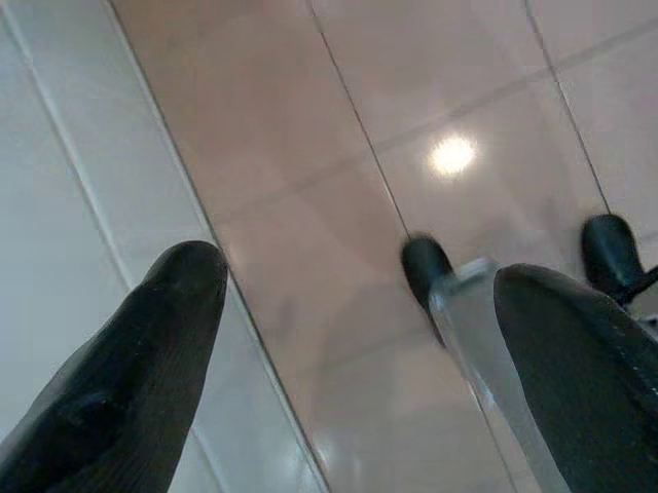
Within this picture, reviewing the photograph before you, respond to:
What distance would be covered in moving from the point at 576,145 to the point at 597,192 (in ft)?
0.250

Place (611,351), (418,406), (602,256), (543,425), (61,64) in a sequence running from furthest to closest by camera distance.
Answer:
(418,406)
(602,256)
(61,64)
(543,425)
(611,351)

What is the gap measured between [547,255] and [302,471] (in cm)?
51.2

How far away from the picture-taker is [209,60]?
25.32 inches

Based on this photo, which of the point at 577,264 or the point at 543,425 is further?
the point at 577,264

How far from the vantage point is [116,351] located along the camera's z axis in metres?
0.062

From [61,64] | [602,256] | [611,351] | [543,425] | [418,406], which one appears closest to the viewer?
[611,351]

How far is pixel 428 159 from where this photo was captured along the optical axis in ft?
2.086

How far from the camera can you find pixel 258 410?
2.065 feet

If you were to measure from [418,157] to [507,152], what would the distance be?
12.9 centimetres

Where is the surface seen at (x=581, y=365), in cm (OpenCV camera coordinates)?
(4.2, 2.0, 7.0)

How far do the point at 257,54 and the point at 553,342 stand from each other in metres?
0.660

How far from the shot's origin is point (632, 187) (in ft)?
1.981

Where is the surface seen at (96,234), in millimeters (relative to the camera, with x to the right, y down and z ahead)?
(-244, -10, 432)

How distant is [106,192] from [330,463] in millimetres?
544

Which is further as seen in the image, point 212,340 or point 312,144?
point 312,144

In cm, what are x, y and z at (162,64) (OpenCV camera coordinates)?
(-26.1, -27.9, 64.6)

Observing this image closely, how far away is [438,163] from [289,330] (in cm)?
35.1

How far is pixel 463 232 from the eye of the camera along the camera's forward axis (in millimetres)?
636

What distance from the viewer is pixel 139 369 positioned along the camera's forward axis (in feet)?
0.199

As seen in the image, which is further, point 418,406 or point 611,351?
point 418,406

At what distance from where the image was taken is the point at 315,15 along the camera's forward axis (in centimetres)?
63.0

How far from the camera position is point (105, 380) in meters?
0.058
